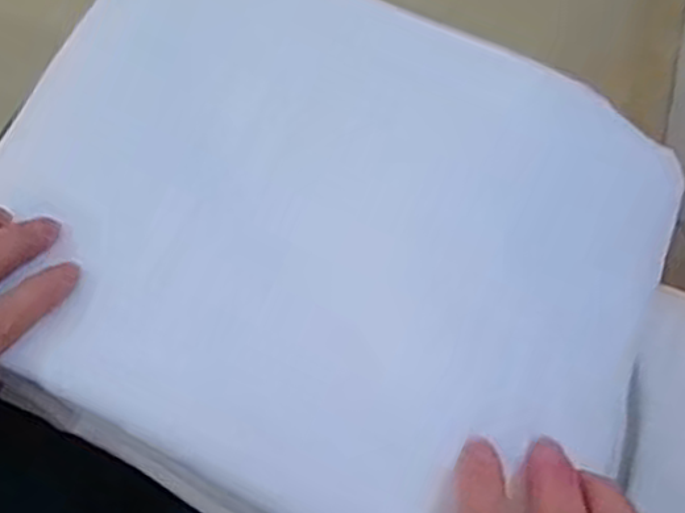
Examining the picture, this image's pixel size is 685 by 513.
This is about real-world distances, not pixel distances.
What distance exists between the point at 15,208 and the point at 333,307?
0.155 metres

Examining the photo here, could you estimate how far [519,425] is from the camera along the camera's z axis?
0.406 m

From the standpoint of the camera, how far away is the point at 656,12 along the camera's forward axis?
1.190m

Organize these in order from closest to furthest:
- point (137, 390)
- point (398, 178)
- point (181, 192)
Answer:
point (137, 390), point (181, 192), point (398, 178)

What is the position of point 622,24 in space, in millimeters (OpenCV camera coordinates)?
(355, -301, 1195)

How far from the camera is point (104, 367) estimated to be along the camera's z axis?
360 millimetres

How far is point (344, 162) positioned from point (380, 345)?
0.094 m

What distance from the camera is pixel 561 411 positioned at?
41.6cm

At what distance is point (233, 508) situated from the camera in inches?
14.58

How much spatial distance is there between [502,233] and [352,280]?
8.1 centimetres

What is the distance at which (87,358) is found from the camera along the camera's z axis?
0.356 m

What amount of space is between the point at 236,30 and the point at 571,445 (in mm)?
250

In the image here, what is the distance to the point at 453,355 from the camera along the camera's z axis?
16.60 inches

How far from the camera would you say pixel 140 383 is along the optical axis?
36.7cm

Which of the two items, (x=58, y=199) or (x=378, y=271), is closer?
(x=58, y=199)

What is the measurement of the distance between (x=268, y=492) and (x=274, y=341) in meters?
0.068

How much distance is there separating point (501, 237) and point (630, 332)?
7.4 cm

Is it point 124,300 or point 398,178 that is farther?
point 398,178

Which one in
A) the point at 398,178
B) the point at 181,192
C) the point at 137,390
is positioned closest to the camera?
the point at 137,390

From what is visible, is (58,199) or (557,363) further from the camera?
(557,363)

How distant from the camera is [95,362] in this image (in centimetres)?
35.8

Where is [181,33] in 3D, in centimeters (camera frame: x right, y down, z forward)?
(-8.0, -11.1, 42.6)

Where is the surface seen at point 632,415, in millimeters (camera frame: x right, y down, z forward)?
(164, 91, 538)
